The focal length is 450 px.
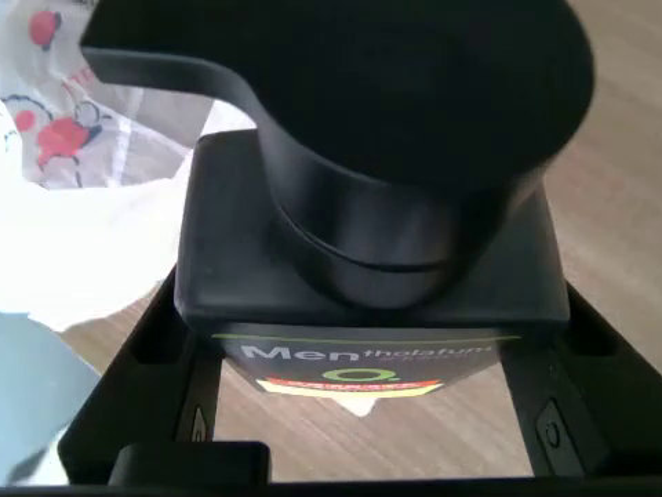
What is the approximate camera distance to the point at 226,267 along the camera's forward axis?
7.5 cm

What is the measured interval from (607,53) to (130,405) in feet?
1.17

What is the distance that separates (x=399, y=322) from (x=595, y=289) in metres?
0.27

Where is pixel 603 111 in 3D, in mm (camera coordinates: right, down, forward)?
(180, -91, 305)

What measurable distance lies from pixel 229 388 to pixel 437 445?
143mm

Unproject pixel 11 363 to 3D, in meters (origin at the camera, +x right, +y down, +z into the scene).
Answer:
(-0.852, 0.308, 1.166)

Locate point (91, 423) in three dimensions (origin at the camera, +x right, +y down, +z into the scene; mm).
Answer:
(-38, 28, 70)

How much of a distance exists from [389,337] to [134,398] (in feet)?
0.15

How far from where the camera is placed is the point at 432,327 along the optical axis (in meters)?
0.07

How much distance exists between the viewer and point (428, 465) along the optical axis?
0.29m

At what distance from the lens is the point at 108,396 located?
74mm

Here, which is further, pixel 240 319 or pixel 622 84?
pixel 622 84

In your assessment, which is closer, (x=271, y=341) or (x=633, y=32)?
(x=271, y=341)

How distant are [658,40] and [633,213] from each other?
0.12m

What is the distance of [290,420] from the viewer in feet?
1.01

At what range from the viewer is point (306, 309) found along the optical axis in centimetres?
7.4

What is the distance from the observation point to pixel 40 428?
1170 mm

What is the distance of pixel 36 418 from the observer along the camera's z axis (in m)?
1.17

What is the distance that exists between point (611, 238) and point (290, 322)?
0.950 ft

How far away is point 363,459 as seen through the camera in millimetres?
299

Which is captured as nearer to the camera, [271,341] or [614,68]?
[271,341]
